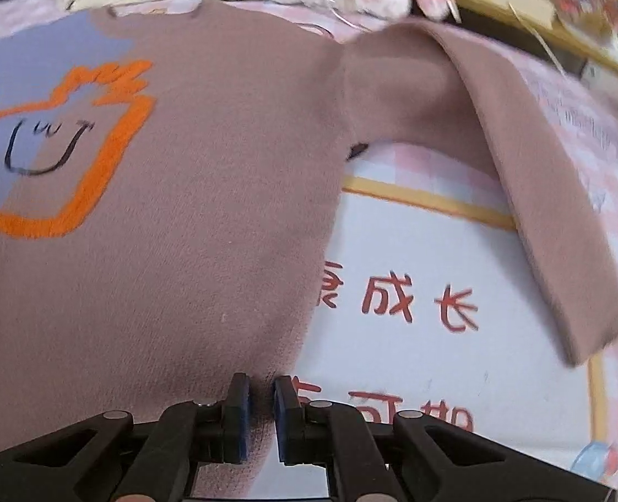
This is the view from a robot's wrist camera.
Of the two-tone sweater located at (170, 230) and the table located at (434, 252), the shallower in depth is the two-tone sweater.
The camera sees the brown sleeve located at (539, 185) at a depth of 8.3 inches.
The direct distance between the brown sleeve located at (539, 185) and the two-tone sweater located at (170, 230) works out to 7.9 inches.
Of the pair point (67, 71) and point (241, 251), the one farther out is point (67, 71).
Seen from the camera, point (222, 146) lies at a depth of 8.7 inches.
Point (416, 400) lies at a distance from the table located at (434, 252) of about 3.2 inches.
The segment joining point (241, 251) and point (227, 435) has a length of 3.9 inches.
